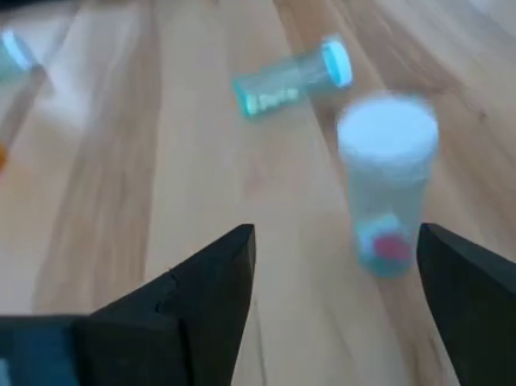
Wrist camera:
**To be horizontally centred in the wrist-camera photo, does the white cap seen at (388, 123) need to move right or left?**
Left

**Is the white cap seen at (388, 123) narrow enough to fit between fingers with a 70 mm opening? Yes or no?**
Yes

